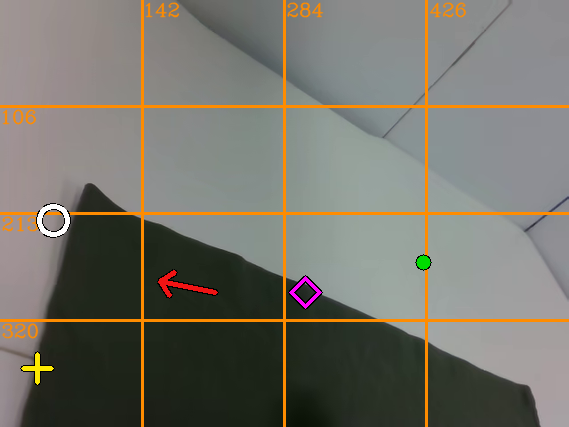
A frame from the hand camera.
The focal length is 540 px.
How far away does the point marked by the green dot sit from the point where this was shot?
about 661 millimetres
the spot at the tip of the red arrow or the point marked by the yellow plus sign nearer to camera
the point marked by the yellow plus sign
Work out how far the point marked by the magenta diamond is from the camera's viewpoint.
about 464 millimetres
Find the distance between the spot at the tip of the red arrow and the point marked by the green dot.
about 389 millimetres
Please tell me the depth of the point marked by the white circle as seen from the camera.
about 353 millimetres
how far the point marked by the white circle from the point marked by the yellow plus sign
about 107 millimetres
